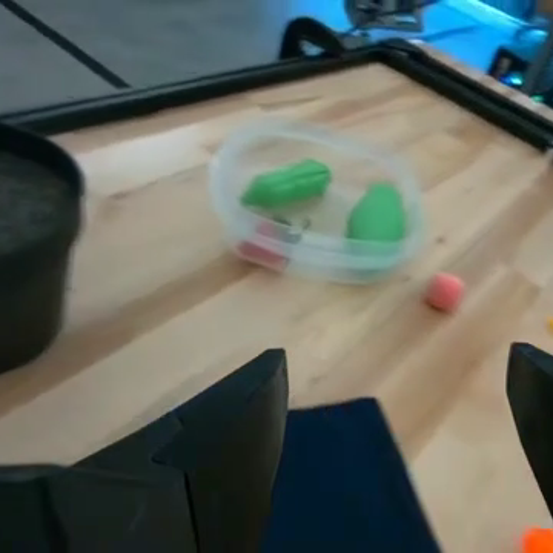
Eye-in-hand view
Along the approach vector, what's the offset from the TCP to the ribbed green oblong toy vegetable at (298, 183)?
0.333 meters
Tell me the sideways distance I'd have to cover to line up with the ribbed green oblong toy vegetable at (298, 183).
0.054 meters left
